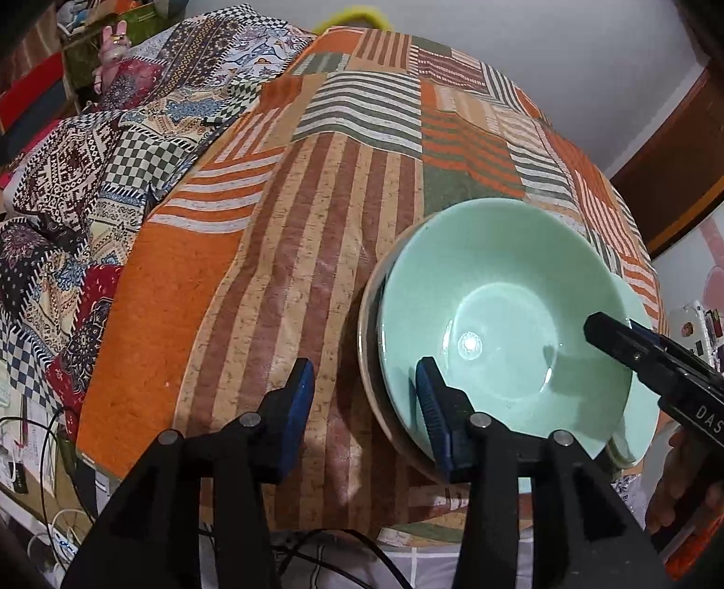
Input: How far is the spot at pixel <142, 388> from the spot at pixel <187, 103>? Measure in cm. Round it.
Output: 56 centimetres
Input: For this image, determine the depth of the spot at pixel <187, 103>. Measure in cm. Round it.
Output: 40 centimetres
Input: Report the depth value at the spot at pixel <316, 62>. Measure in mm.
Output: 406 millimetres
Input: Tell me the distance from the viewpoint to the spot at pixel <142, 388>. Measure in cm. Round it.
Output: 12 centimetres
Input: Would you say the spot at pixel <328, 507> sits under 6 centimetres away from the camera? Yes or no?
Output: no
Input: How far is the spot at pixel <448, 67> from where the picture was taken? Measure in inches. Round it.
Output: 20 inches
